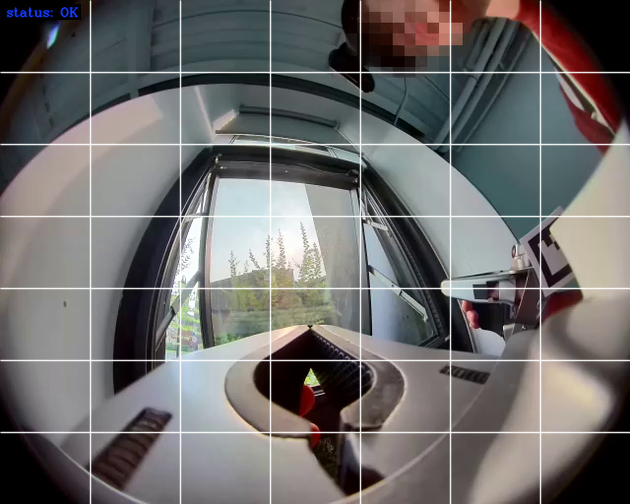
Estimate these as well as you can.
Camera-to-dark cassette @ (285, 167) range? The dark cassette @ (285, 167) appears at a camera distance of 0.581 m.
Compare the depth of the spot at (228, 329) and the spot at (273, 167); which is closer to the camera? Of the two, the spot at (228, 329) and the spot at (273, 167), the one nearest the camera is the spot at (228, 329).
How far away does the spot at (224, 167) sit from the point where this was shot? The distance between the camera and the spot at (224, 167) comes out to 0.521 m.
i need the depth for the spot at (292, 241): Seen from the camera, the spot at (292, 241) lies at a depth of 0.605 m.
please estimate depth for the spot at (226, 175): The range from the camera to the spot at (226, 175) is 0.551 m.
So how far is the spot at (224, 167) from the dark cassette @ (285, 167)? The vector from the spot at (224, 167) to the dark cassette @ (285, 167) has a length of 0.258 m.
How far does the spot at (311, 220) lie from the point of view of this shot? The depth of the spot at (311, 220) is 0.648 m.
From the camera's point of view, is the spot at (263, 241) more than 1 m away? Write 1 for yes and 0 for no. 0
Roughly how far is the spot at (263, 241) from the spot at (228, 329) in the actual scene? The estimated distance from the spot at (228, 329) to the spot at (263, 241) is 0.357 m.
